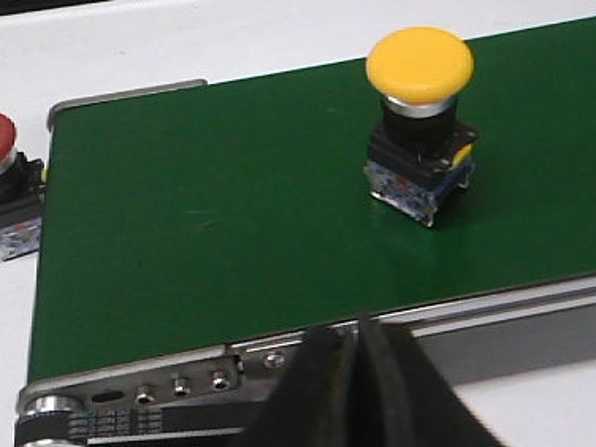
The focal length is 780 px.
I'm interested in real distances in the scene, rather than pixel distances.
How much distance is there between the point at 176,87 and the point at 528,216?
0.610ft

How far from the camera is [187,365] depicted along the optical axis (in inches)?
11.71

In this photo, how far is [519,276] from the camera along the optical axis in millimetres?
302

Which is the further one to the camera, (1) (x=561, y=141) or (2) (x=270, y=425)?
(1) (x=561, y=141)

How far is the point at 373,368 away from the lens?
0.342 ft

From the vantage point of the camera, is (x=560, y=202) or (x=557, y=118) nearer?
(x=560, y=202)

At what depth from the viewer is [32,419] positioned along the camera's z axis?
0.288 m

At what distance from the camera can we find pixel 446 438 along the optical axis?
0.270 ft

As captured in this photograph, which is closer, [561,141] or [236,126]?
[561,141]

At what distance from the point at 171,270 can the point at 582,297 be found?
16.7 cm

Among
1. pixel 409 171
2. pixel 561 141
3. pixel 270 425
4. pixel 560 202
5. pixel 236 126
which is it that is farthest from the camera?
pixel 236 126

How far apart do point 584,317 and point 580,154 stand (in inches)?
2.83

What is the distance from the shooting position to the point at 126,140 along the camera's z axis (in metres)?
0.376

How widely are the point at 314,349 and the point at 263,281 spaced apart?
0.207 meters

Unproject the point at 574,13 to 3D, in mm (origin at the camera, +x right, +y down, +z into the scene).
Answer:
(182, -138, 499)

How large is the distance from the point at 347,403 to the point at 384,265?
0.217 m

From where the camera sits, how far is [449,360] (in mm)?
358

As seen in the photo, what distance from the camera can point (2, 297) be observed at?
0.414 metres

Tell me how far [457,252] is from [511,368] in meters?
0.075

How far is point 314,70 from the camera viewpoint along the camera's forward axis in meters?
0.390

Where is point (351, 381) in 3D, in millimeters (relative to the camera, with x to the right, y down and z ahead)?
(7, 21, 105)

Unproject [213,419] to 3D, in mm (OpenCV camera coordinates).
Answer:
(-32, 73, 298)

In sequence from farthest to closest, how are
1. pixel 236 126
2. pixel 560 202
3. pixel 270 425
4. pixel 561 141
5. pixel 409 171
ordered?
pixel 236 126
pixel 561 141
pixel 560 202
pixel 409 171
pixel 270 425
